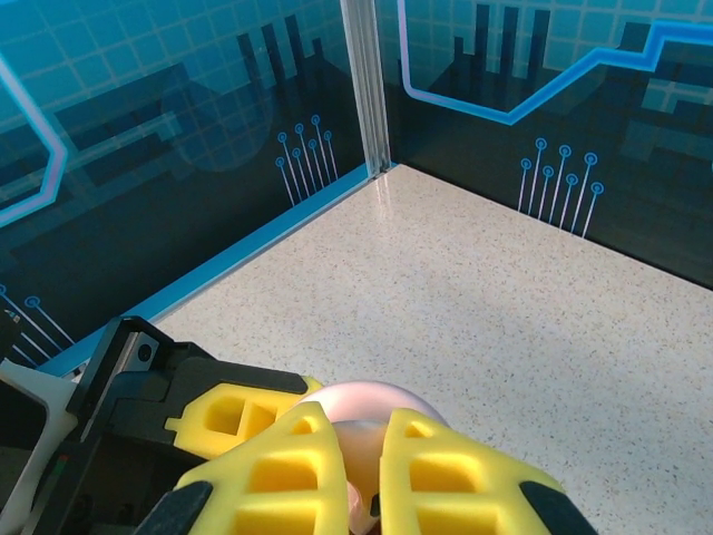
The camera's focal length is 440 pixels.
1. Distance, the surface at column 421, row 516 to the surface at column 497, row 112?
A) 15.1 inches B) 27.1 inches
B
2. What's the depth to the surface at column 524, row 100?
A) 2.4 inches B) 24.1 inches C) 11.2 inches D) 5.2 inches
B
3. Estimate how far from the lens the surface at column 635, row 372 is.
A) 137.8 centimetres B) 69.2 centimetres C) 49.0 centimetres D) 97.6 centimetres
C
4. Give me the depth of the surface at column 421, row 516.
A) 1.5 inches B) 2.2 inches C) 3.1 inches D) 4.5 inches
B
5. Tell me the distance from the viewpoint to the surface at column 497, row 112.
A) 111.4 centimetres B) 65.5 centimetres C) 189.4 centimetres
B
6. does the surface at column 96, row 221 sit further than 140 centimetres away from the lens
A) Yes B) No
B
